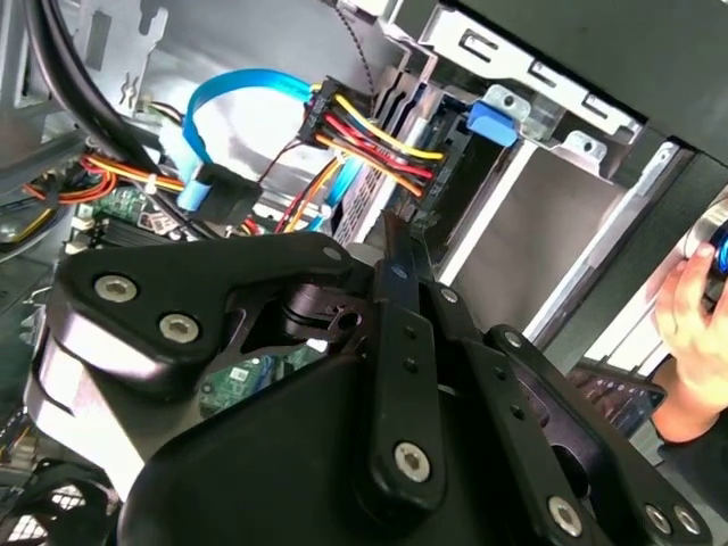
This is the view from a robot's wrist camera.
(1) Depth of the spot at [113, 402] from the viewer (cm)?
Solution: 6.6
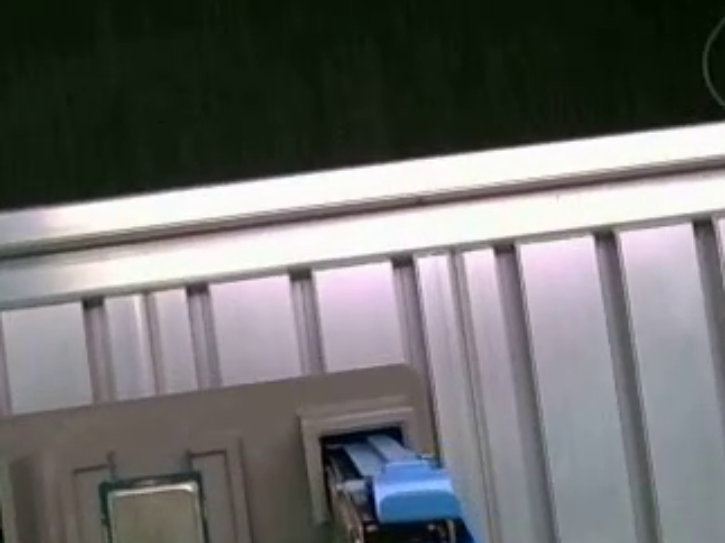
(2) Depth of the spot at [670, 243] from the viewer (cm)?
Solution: 35.1
